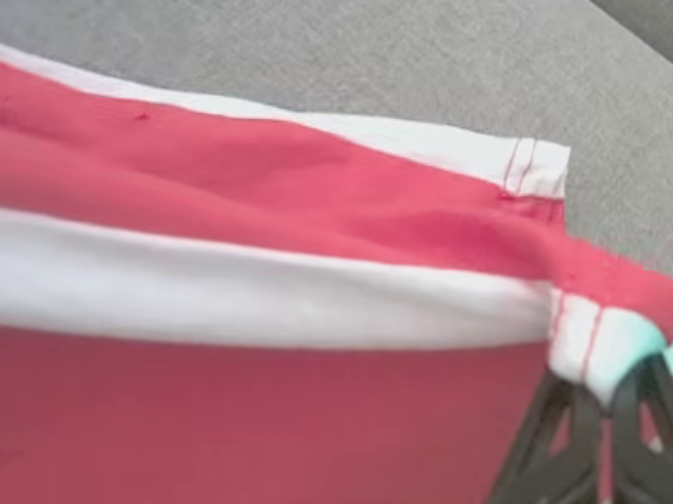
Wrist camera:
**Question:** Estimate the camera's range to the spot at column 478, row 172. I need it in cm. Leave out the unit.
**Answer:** 23.4

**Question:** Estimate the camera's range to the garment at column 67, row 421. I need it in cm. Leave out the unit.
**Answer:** 20.4

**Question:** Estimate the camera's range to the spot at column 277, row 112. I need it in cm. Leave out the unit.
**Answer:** 25.6

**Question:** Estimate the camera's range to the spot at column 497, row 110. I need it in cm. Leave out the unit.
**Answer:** 26.2

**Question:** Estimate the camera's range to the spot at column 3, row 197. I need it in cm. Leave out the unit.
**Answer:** 19.1

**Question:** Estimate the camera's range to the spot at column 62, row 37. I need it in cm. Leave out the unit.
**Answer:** 27.3

